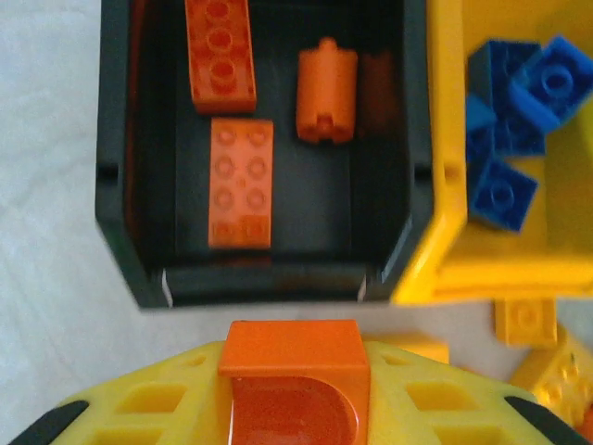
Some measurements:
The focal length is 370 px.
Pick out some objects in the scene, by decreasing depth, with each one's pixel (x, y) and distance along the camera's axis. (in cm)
- black plastic bin: [348, 221], 20.9 cm
- yellow toy brick: [531, 323], 20.7 cm
- yellow toy brick: [561, 377], 19.7 cm
- blue toy brick: [492, 67], 19.6 cm
- blue toy brick: [479, 142], 19.1 cm
- blue toy brick: [500, 196], 19.1 cm
- yellow toy brick: [422, 344], 18.3 cm
- orange toy brick: [241, 156], 18.3 cm
- orange toy brick: [221, 72], 18.2 cm
- orange cylindrical block: [327, 73], 18.0 cm
- blue toy brick: [479, 116], 17.7 cm
- blue toy brick: [549, 89], 17.5 cm
- yellow plastic bin: [457, 259], 16.7 cm
- orange toy brick: [300, 382], 7.7 cm

